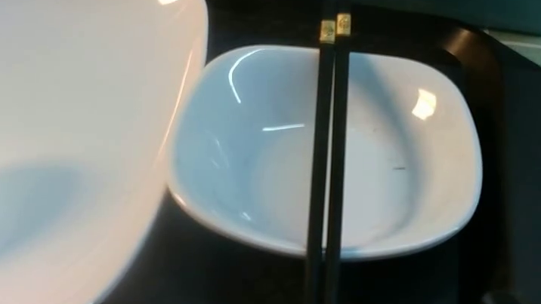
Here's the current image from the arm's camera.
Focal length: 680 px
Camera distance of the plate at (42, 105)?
32.7 cm
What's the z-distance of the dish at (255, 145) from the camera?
30.9 cm
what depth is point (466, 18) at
40.3 cm
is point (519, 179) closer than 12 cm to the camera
no
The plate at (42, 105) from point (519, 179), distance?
21.5 cm
